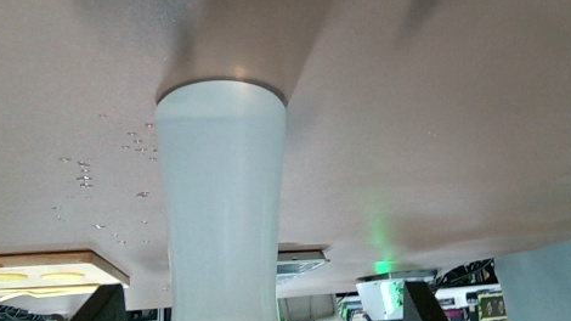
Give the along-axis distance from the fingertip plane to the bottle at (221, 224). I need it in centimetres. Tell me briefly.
Close to 5.6 centimeters.

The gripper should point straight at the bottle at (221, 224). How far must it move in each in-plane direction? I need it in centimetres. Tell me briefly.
I'd say 2.4 centimeters to the left and 0.3 centimeters up.

